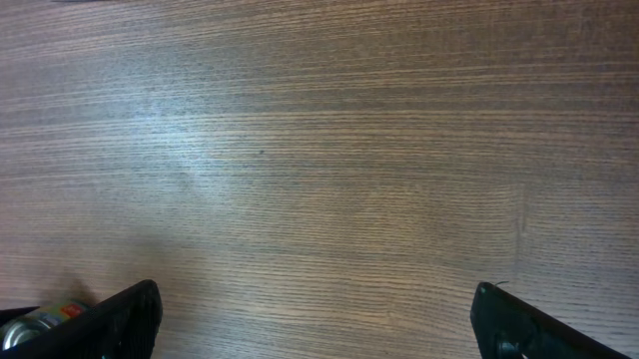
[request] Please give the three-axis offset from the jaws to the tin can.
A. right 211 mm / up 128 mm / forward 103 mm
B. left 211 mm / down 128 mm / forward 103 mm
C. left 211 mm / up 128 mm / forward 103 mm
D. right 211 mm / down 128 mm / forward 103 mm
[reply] B
